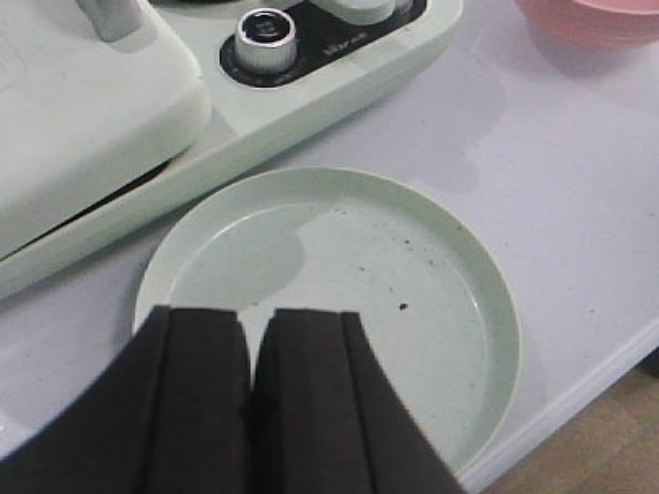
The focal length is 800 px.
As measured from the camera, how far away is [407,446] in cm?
8.8

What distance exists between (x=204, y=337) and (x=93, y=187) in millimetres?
264

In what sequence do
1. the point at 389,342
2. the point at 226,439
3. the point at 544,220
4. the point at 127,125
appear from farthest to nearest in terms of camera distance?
1. the point at 544,220
2. the point at 389,342
3. the point at 127,125
4. the point at 226,439

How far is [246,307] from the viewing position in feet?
1.338

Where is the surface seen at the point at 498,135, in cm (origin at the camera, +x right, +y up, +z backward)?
(10.2, 6.8, -49.2)

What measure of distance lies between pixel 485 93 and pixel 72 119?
27.4 cm

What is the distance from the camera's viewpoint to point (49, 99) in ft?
1.139

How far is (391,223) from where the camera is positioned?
17.44 inches

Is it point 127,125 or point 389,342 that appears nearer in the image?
point 127,125

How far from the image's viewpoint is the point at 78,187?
347mm

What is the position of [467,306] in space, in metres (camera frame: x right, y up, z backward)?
(0.070, -0.030, -0.418)

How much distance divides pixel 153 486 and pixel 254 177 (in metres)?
0.359

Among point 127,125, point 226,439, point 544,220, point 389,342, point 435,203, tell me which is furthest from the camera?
point 544,220

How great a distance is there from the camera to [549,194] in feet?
1.540

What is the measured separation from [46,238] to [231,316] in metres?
0.271

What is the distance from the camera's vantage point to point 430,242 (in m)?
0.437

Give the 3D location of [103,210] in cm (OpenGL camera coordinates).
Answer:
(-10.7, 1.7, -36.9)

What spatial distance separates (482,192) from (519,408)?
129 mm

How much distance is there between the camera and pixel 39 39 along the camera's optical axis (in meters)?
0.362

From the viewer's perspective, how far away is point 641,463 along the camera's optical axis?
1.223 metres

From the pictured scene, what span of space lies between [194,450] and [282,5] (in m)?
0.407

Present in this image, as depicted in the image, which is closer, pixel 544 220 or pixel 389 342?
pixel 389 342

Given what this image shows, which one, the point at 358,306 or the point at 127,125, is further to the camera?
the point at 358,306
